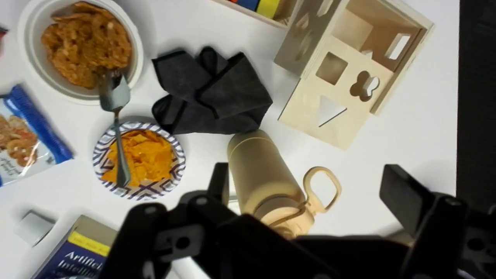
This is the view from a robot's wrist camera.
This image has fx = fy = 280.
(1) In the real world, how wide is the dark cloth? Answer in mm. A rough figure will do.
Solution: 171 mm
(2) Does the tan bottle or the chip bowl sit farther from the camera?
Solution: The chip bowl
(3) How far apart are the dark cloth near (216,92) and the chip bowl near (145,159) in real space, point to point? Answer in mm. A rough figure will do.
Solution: 180 mm
